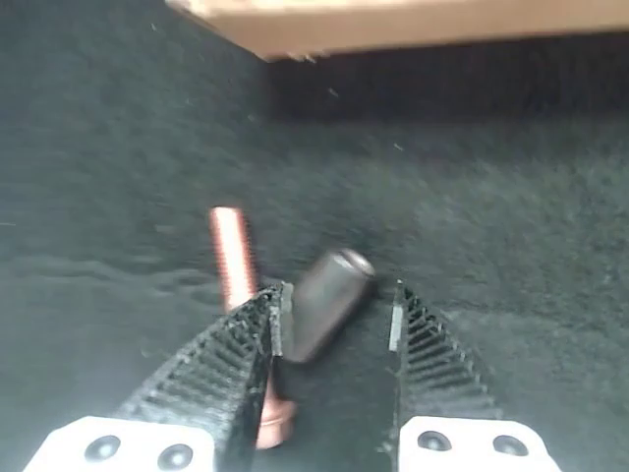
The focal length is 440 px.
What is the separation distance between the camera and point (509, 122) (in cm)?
11.7

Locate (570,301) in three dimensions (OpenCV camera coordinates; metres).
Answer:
(0.064, 0.017, 0.117)

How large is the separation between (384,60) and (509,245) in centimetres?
6.2

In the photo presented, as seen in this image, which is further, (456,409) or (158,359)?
(158,359)

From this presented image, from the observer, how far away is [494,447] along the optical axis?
0.255ft

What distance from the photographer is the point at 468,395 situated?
0.294 feet

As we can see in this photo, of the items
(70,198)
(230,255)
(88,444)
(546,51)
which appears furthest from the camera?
(70,198)

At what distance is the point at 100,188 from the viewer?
0.159 meters

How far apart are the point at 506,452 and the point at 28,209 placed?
179 mm

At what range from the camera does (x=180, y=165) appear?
148mm

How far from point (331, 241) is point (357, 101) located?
42 mm

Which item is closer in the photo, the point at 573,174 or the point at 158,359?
the point at 573,174

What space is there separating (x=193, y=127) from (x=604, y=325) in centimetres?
13.3

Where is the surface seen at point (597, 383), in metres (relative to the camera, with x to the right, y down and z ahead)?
(0.071, 0.039, 0.116)

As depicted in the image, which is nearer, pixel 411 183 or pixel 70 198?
pixel 411 183

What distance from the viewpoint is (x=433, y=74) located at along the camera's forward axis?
12.2cm

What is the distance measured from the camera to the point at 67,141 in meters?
0.162

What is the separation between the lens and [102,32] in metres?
0.154

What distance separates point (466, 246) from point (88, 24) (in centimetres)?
14.8

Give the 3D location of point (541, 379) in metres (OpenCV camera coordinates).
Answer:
(0.058, 0.039, 0.120)

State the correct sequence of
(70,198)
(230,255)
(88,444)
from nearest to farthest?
(88,444), (230,255), (70,198)

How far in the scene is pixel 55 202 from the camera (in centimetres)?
16.6

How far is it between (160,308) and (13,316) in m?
0.071
